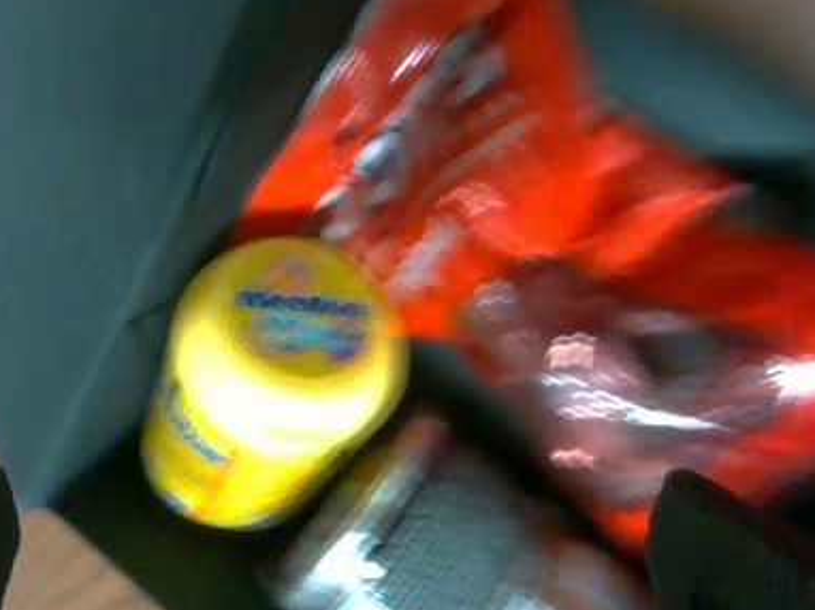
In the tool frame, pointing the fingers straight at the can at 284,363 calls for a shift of 9 mm to the left and 26 mm down.
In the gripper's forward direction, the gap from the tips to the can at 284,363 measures 72 mm.
